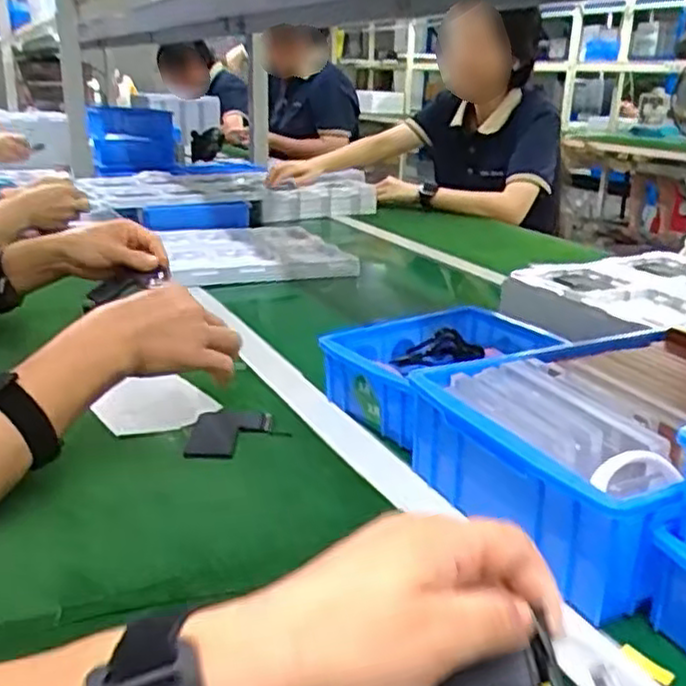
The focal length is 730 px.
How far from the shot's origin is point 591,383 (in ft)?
1.736

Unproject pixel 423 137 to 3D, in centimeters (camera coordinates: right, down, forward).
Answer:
(21.2, -54.1, 191.7)

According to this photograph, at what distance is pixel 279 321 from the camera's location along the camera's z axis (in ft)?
3.853

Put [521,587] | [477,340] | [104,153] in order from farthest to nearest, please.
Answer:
1. [104,153]
2. [477,340]
3. [521,587]

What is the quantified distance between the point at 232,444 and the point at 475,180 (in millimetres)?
1447

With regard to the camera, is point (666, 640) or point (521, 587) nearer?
point (521, 587)

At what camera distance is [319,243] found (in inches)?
49.59

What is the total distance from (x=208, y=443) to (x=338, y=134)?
239.6 centimetres

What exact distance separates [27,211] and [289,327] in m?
0.464

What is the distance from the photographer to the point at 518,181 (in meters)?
1.633

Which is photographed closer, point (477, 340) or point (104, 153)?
point (477, 340)

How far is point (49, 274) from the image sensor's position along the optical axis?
0.845 m

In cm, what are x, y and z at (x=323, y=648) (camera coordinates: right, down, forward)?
(-0.6, 9.3, 22.2)

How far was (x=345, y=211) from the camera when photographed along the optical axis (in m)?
1.687

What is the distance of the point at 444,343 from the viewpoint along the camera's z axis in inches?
28.10

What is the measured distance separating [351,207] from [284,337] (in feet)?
1.916

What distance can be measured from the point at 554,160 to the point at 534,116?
122 millimetres

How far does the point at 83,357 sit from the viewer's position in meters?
0.522

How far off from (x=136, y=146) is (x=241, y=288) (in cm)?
108.7

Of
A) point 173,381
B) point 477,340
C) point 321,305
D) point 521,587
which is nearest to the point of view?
point 521,587

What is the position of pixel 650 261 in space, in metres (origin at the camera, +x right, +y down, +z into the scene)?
(0.404, -0.107, 0.957)

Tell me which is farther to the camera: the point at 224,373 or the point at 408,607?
the point at 224,373

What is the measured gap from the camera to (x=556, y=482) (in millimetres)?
402
